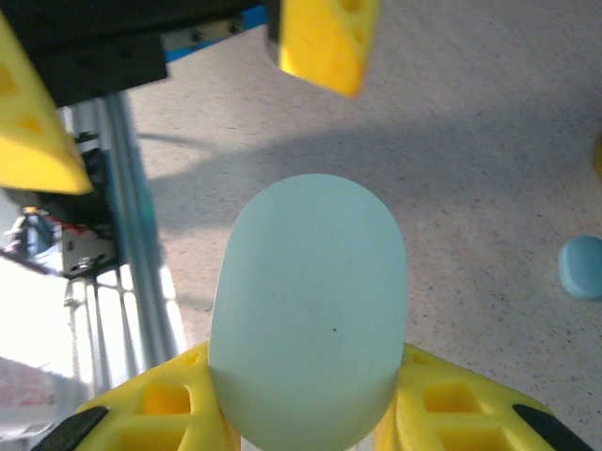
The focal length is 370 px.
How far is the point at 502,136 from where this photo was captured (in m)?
0.44

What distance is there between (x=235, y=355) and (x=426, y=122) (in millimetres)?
462

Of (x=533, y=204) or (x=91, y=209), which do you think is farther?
(x=91, y=209)

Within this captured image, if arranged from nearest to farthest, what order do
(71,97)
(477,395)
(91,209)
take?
(477,395)
(71,97)
(91,209)

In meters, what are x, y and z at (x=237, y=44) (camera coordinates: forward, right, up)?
(0.614, -0.109, 0.310)

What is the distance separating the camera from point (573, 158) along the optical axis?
0.41m

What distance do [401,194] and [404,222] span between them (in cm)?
3.7

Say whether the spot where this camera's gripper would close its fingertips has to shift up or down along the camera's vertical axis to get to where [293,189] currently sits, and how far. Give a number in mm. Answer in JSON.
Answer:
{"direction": "up", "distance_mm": 44}

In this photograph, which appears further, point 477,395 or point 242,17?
point 242,17

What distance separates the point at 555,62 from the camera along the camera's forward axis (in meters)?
0.48

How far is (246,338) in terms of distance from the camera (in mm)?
74

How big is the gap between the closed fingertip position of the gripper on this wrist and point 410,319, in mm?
291

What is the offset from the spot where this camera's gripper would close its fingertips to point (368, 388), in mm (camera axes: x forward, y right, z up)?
(-22, 11, 4)

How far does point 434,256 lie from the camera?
15.18 inches

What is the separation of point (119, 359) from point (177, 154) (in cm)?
27.5

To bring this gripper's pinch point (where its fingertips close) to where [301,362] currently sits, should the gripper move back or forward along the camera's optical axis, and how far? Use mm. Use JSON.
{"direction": "back", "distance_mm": 21}

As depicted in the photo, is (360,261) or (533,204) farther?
(533,204)

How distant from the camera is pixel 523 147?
429 millimetres

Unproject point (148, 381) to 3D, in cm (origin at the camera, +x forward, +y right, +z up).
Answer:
(7.0, -3.0, -2.9)

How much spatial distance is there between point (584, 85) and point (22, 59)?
0.57m

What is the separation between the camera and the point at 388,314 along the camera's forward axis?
75 millimetres

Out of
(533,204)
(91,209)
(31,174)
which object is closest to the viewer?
(31,174)

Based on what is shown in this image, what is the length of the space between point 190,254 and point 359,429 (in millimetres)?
398

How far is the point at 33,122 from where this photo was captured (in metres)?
0.09

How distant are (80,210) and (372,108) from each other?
1.302ft

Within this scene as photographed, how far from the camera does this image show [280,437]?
71mm

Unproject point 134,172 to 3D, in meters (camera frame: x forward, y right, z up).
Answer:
(0.517, -0.237, 0.080)
